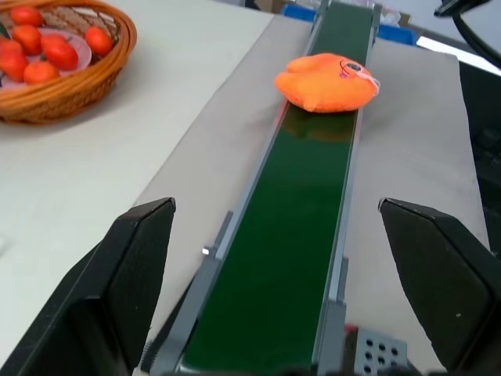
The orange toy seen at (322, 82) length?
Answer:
11.1 centimetres
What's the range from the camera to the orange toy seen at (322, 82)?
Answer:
32.5 centimetres
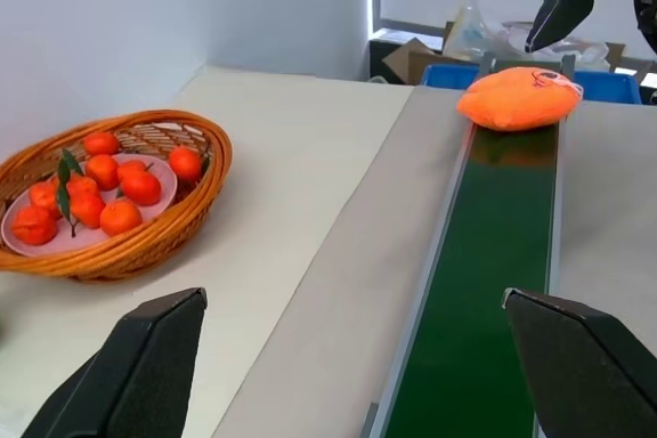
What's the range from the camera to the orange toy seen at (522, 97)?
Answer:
43.9 centimetres
